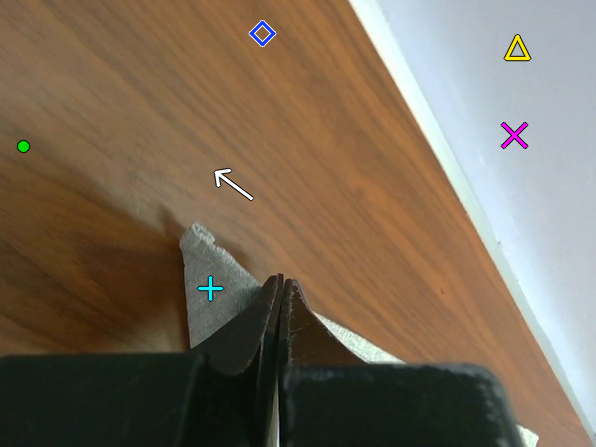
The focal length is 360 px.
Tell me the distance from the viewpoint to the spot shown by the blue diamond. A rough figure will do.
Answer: 15cm
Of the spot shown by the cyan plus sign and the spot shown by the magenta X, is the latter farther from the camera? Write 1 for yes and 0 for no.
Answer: 1
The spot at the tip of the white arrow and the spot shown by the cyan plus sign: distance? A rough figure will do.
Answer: 5cm
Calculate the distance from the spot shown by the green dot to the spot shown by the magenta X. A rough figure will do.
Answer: 26cm
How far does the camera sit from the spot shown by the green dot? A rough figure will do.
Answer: 11cm
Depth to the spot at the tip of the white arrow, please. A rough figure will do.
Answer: 15cm
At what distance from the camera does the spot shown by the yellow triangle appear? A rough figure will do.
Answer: 19cm
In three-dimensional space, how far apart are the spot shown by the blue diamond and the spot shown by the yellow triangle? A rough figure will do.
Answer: 14cm
